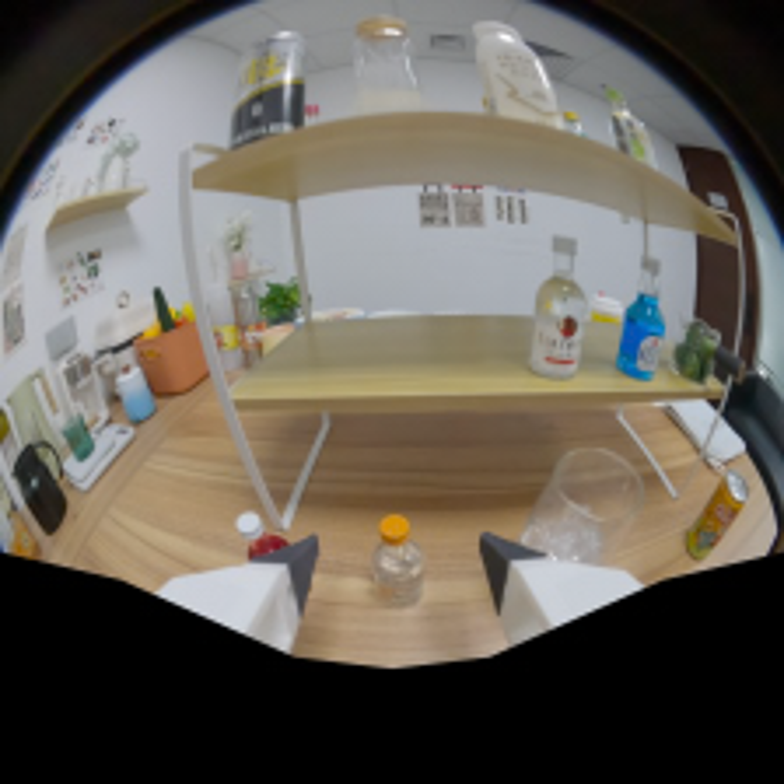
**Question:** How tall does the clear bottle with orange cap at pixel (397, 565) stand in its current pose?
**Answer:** Approximately 0.097 meters.

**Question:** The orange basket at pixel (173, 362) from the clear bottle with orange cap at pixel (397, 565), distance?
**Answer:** Approximately 0.633 meters.

